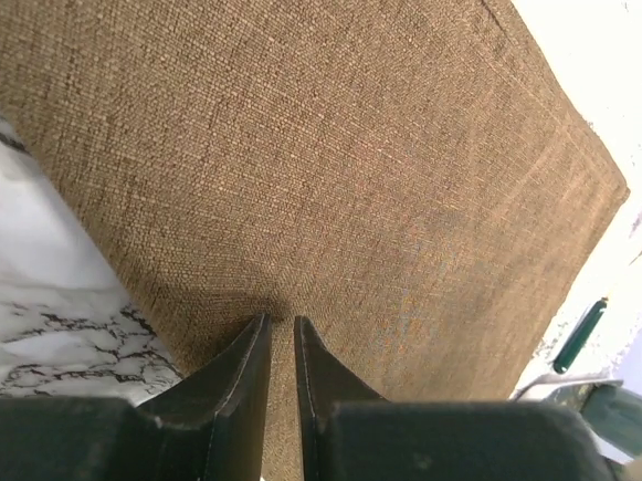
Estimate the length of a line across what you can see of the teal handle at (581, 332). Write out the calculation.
Real size ≈ 8.7 cm
Endpoints: (556, 372), (605, 297)
Size in the image = √((605 − 556)² + (372 − 297)²) = 90 px
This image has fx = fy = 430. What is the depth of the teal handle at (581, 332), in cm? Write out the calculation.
Distance = focal length × real size ÷ size in the image = 430 × 8.7 ÷ 90 = 41.6 cm
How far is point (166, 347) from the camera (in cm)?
12.9
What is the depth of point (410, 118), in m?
0.153
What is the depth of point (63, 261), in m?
0.103
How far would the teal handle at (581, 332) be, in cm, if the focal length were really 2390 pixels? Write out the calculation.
Distance = focal length × real size ÷ size in the image = 2390 × 8.7 ÷ 90 = 231.0 cm
